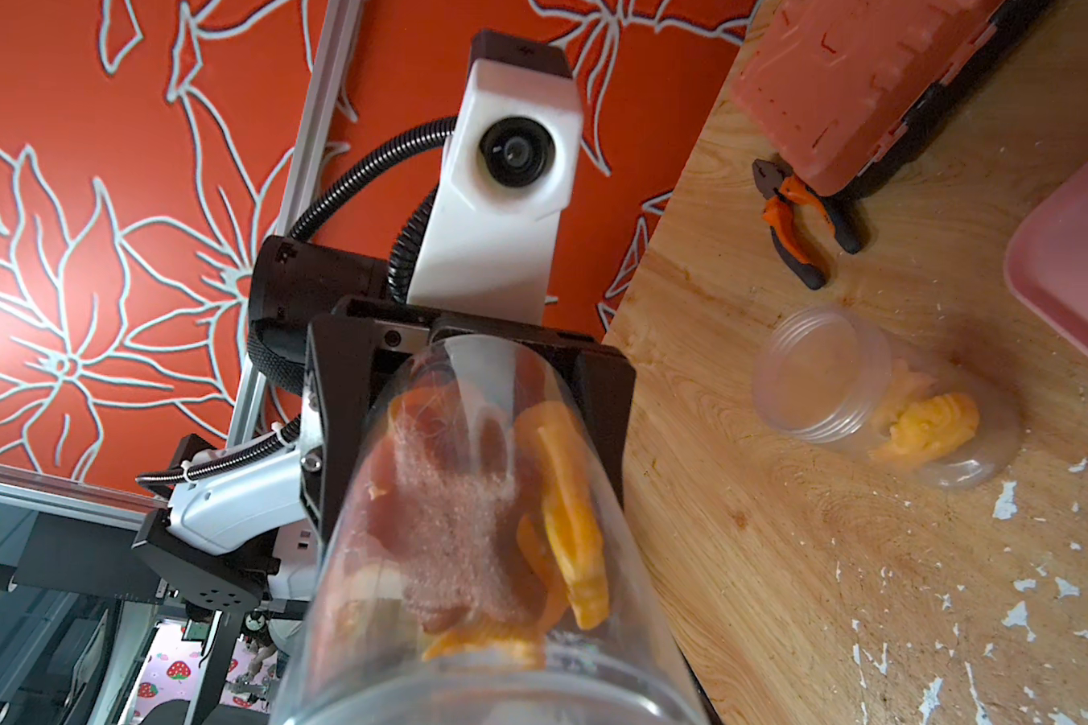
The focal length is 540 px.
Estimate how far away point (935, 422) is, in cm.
27.6
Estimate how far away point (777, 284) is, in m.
0.470
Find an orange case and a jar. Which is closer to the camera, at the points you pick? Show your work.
Orange case: at (887, 28), depth ≈ 36.2 cm
Jar: at (855, 390), depth ≈ 25.1 cm
Depths: 25.1 < 36.2
Answer: jar
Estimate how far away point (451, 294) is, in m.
0.192
